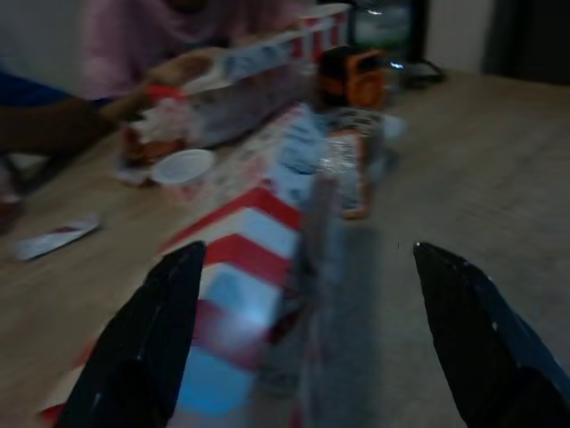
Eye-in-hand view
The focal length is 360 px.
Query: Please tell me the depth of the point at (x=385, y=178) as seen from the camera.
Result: Its depth is about 15.7 inches.
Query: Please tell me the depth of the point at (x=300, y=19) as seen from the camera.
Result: Its depth is about 21.3 inches.
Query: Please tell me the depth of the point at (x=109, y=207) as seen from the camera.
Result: Its depth is about 16.9 inches.
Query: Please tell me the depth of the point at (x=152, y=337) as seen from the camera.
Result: Its depth is about 2.8 inches.
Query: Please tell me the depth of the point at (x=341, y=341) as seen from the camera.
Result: Its depth is about 9.9 inches.
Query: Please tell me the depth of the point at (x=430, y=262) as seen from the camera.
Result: Its depth is about 3.9 inches.
